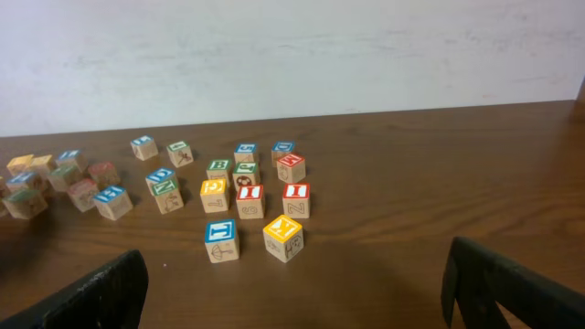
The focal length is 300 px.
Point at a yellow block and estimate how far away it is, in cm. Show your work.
Pixel: (283, 228)
Edges: (272, 237), (292, 220)
Apparent size = √((292 − 272)² + (237 − 220)²) = 26 px
Actual size ≈ 2.8 cm
Distance from the camera = focal length × actual size / apparent size = 300 × 2.8 / 26 = 32.3 cm
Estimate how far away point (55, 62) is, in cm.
57.2
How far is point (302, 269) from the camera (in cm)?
29.7
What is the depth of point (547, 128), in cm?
50.8
